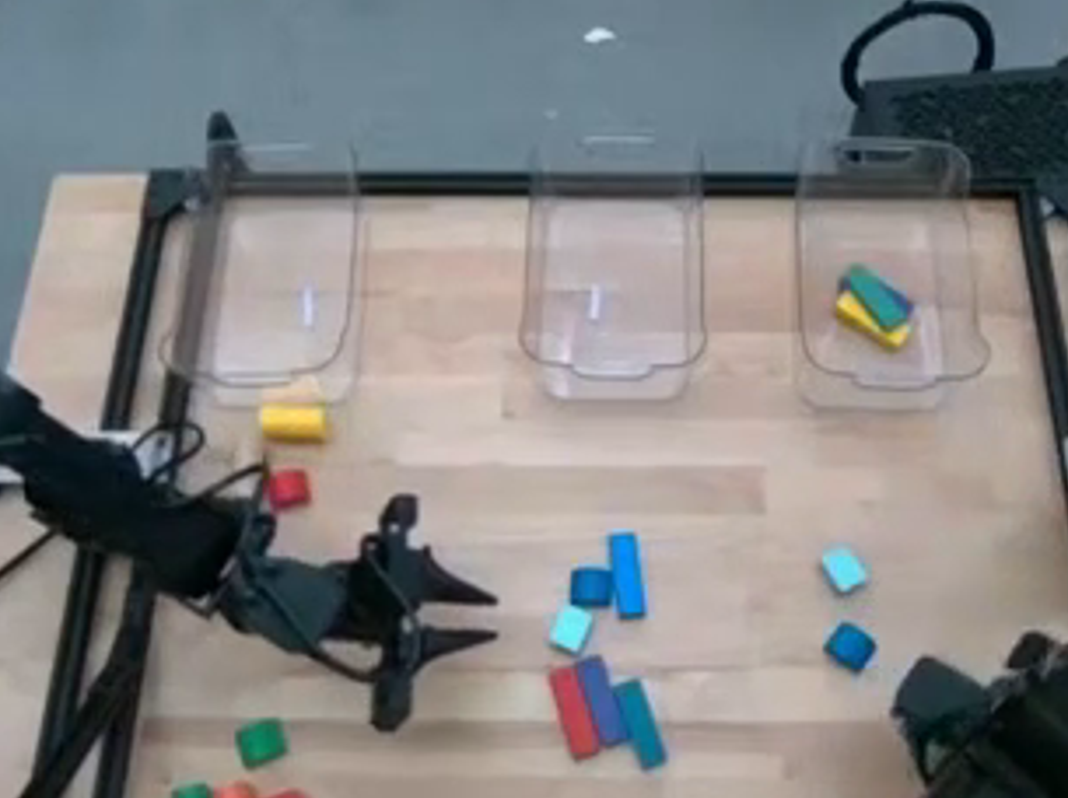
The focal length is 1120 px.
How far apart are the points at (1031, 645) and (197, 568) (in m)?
0.630
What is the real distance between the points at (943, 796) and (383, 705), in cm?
39.7
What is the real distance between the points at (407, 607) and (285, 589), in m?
0.096
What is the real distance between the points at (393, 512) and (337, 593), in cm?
8.3
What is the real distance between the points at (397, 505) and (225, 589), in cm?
15.5
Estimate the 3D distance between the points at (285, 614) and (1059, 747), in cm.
50.0
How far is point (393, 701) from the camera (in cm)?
82.1
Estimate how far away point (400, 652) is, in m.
0.847
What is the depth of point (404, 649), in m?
0.853
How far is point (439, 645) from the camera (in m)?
0.871
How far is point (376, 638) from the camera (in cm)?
86.2
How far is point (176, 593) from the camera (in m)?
0.812
